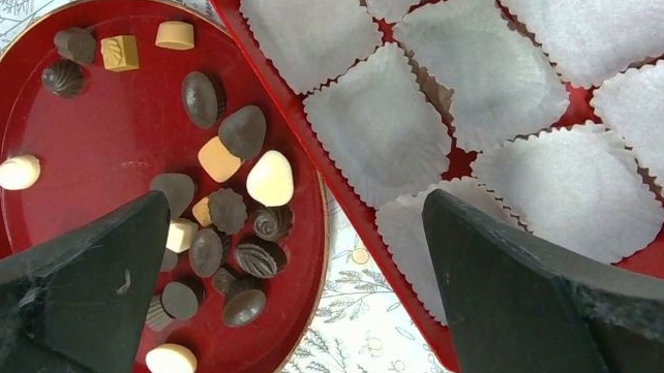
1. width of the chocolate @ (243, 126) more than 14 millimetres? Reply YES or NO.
YES
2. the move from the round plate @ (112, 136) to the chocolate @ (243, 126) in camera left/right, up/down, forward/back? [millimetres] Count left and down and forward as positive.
-106, -5, -55
